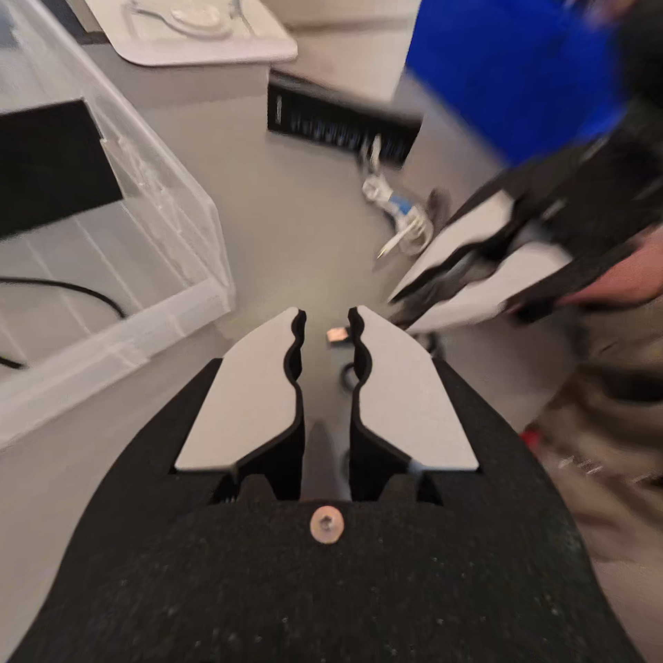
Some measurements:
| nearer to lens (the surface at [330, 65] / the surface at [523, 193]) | The surface at [523, 193] |
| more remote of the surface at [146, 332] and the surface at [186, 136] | The surface at [186, 136] |
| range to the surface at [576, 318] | 313 millimeters |
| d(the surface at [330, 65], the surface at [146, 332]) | 471 millimeters |
